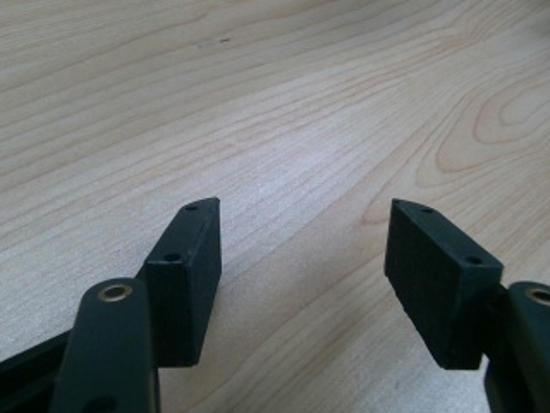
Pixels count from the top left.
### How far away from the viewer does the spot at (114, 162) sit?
13.1 cm

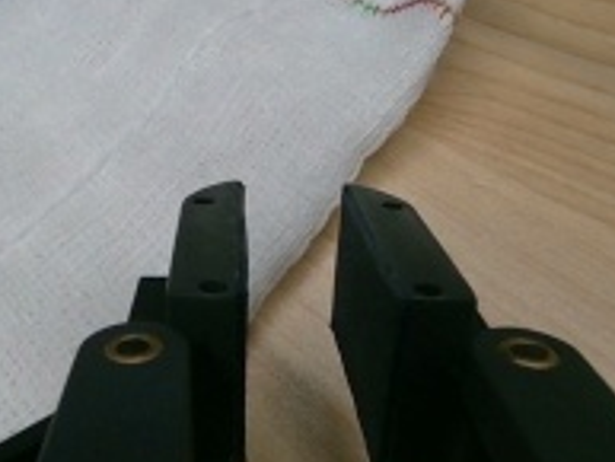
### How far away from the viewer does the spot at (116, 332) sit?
6.8 cm

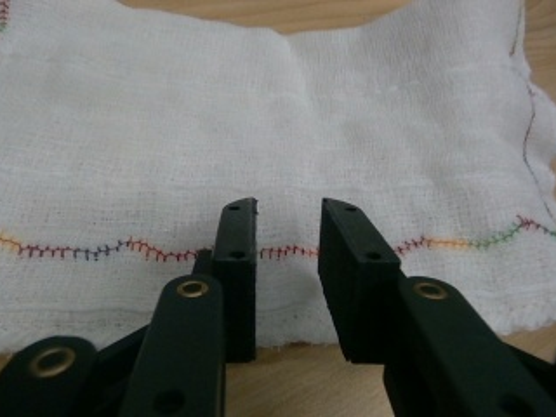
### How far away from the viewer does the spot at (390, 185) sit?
16.1 cm

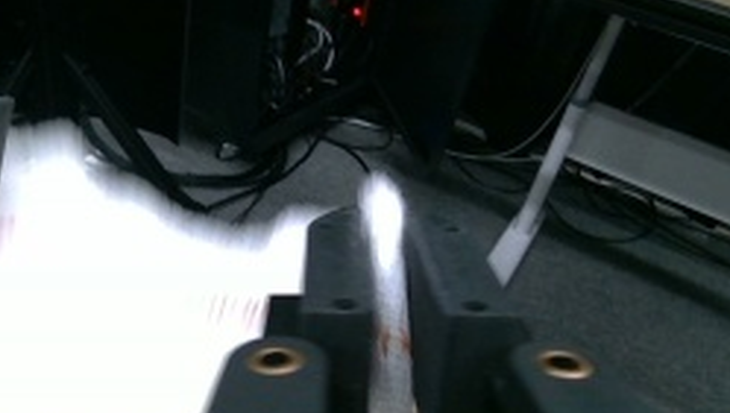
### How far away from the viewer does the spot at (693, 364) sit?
139.3 cm

